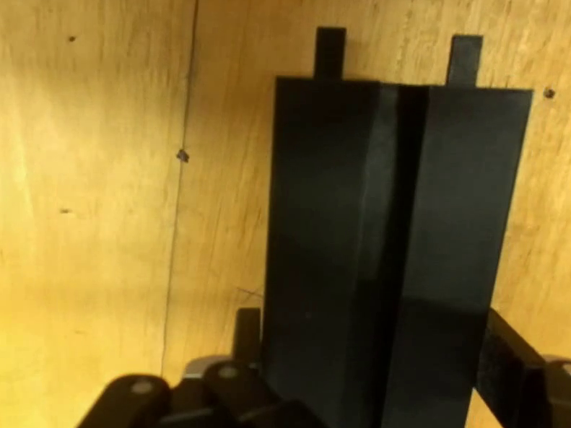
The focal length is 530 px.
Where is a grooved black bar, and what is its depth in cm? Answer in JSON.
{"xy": [476, 116], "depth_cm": 12.9}
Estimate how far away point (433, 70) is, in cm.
20.3
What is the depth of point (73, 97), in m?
0.202
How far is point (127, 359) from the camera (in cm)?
24.4
